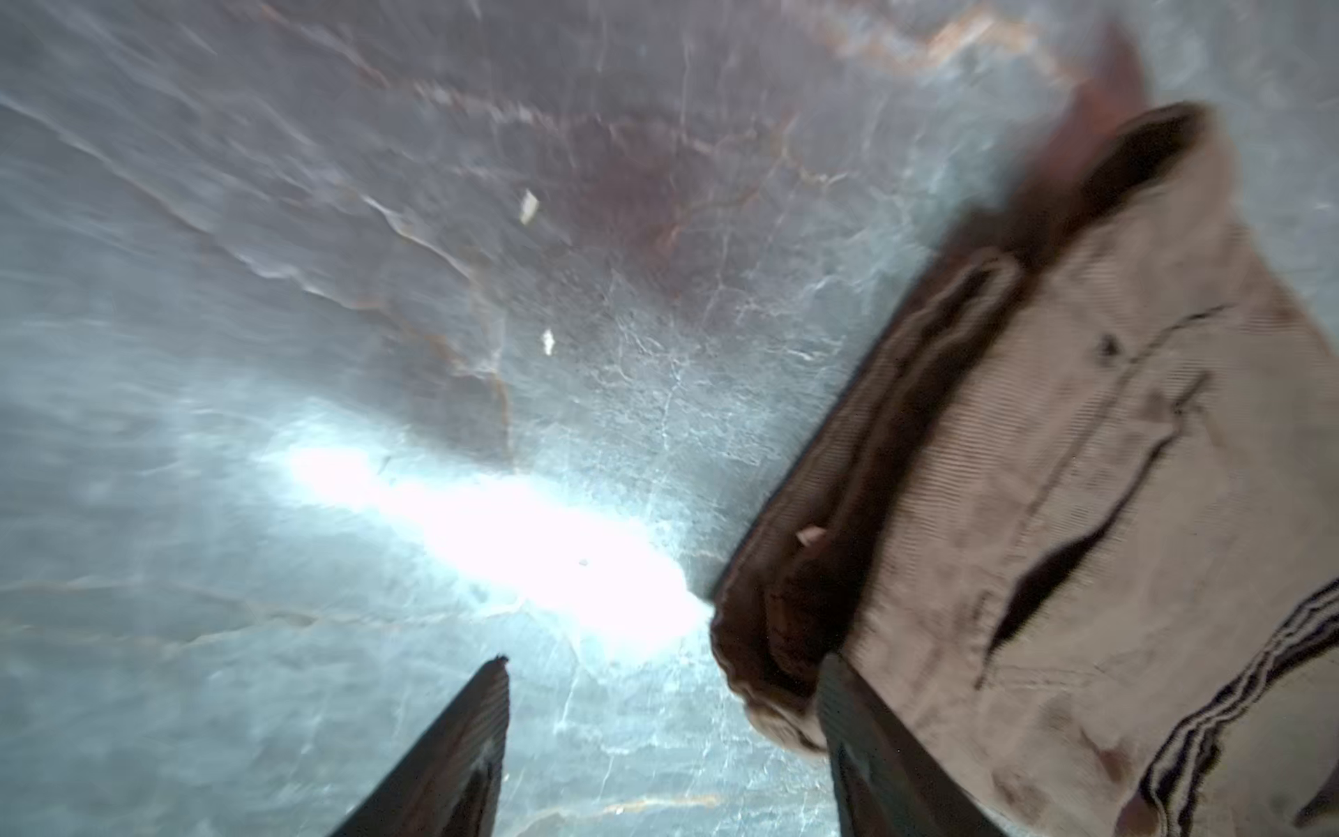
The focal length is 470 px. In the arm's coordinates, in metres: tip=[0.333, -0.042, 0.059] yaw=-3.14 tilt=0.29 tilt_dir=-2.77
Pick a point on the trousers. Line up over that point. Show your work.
Trousers: pixel (1050, 471)
Spot straight below the gripper: (614, 533)
Error right in the picture ≈ 0.136 m
Error up in the picture ≈ 0.013 m
Picture right, in the arm's axes = (cos(yaw), sin(yaw)) = (cos(-3.14), sin(-3.14)) = (-1.000, -0.002)
Picture up, in the arm's axes = (-sin(yaw), cos(yaw)) = (0.002, -1.000)
Move = error right × picture right + error up × picture up = 0.136 × (-1.000, -0.002) + 0.013 × (0.002, -1.000) = (-0.136, -0.013) m
Target = tip + move = (0.333, -0.042) + (-0.136, -0.013) = (0.197, -0.055) m
Length of the move = √((-0.136)² + (-0.013)²) = 0.137 m
Already lined up (within 0.02 m)? 0.137 ≥ 0.02, so no
